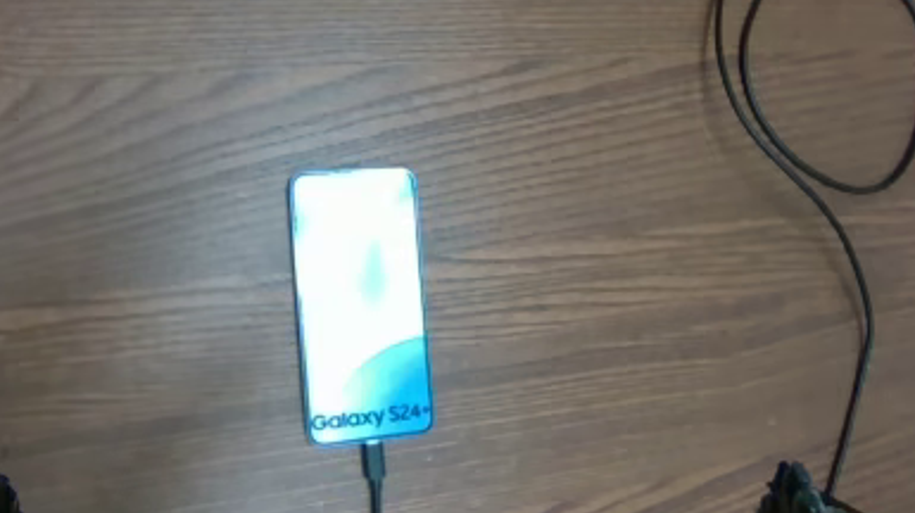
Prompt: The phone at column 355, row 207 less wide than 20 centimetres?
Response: Yes.

